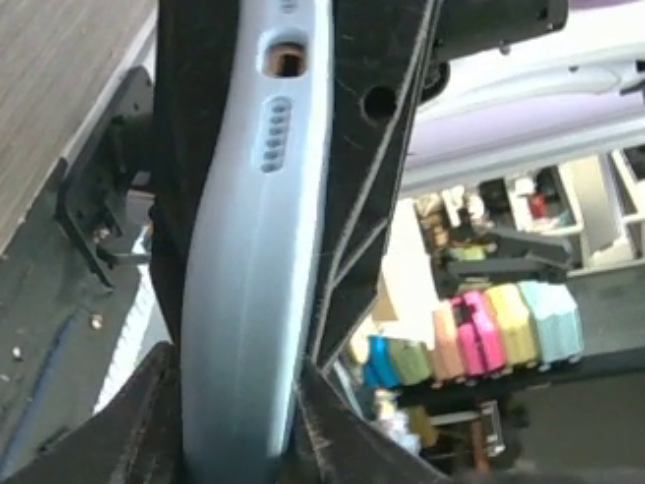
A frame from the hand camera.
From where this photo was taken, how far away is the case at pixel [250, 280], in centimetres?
9.2 cm, roughly.
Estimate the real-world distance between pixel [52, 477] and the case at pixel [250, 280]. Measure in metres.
Approximately 0.031 m.
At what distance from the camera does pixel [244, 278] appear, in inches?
It's about 3.6 in away.
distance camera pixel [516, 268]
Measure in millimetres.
Roughly 1571 mm from the viewpoint.
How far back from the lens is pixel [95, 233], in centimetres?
Approximately 46.7 cm.
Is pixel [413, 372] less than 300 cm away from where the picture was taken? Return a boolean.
False
